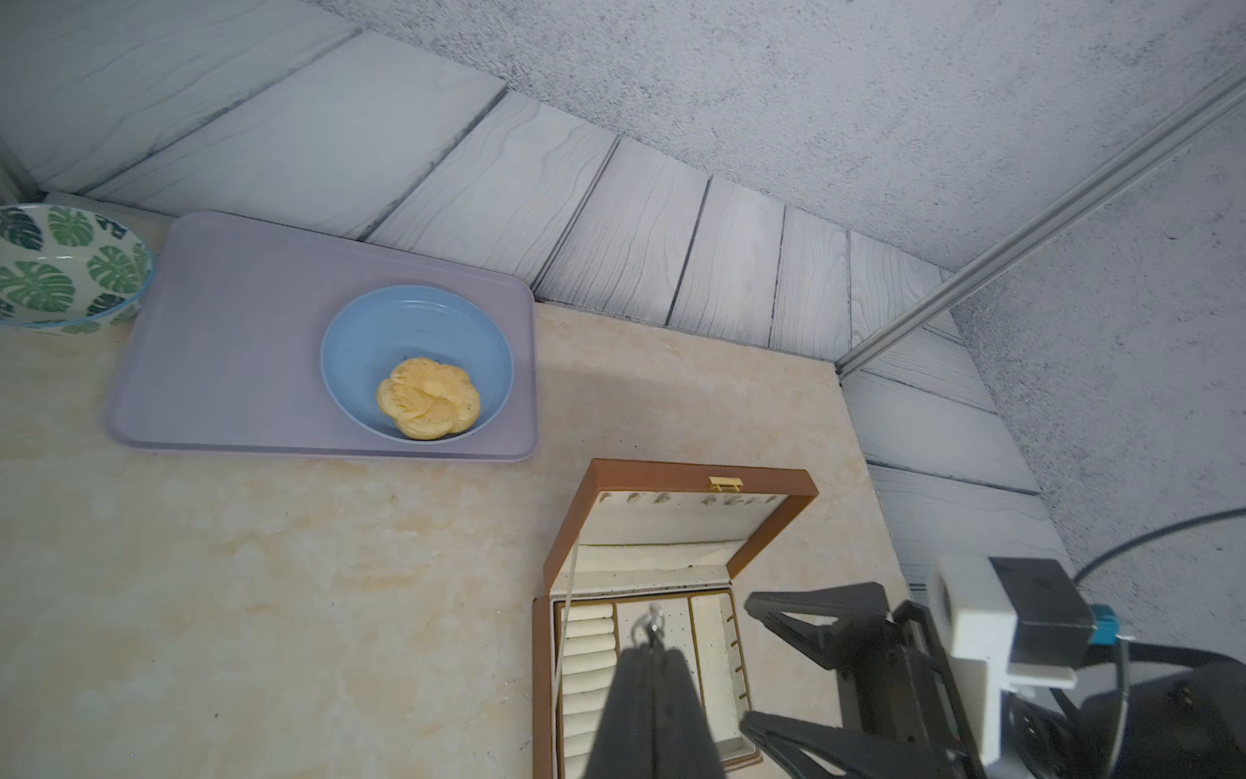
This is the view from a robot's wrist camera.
Question: 39 cm wide hole, the lilac tray at pixel x=235, y=339 pass or not
A. No
B. Yes
Answer: B.

Question: Report the point-to-point distance between the blue plate at pixel x=416, y=329 and the lilac tray at pixel x=235, y=339.
A. 10 cm
B. 17 cm
C. 29 cm
Answer: B.

